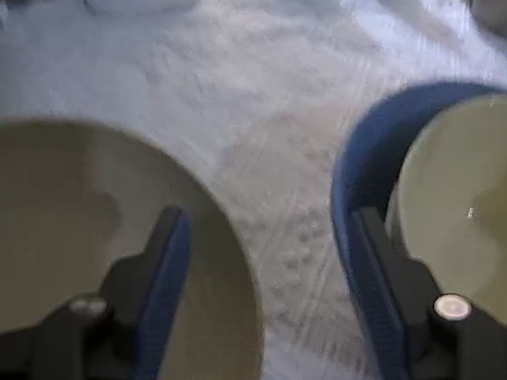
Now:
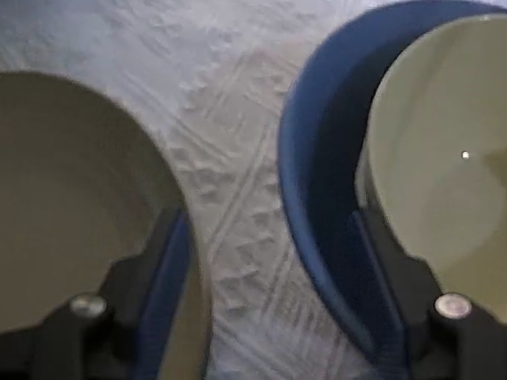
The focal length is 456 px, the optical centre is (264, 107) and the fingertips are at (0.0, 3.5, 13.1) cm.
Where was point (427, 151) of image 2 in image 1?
[438, 207]
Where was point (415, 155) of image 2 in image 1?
[429, 211]
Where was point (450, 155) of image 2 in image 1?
[457, 212]
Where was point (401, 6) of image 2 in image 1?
[428, 90]
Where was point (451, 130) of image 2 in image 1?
[459, 192]
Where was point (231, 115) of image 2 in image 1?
[264, 170]
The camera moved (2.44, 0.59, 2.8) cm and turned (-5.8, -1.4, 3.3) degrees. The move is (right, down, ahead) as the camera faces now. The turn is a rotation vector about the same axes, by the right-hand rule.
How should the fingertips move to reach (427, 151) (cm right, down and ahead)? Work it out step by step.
In image 1: (438, 207)
Lens distortion: too large to triangulate
Depth by eye ≈ 16.8 cm
Right of the camera ≈ 6.3 cm
Down from the camera ≈ 1.7 cm
Offset = (right, down, depth) − fingertips = (6.3, 1.7, 16.8) − (0.0, 3.5, 13.1) = (6.3, -1.8, 3.7) cm
If I closed now, would that point be between the fingertips? no
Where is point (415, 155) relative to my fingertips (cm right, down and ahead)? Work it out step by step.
In image 1: (429, 211)
Lens distortion: too large to triangulate
Depth by eye ≈ 16.6 cm
Right of the camera ≈ 5.7 cm
Down from the camera ≈ 1.8 cm
Offset = (right, down, depth) − fingertips = (5.7, 1.8, 16.6) − (0.0, 3.5, 13.1) = (5.7, -1.7, 3.5) cm
If I closed now, would that point be between the fingertips? no
